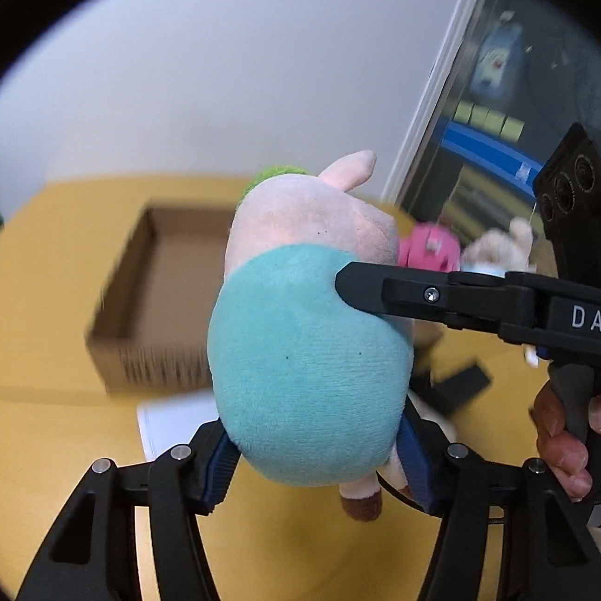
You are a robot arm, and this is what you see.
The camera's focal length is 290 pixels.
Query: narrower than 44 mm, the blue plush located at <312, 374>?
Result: Nope.
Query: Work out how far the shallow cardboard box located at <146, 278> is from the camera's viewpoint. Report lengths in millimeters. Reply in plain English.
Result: 376 mm.
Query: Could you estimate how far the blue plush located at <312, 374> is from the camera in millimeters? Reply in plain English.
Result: 88 mm.
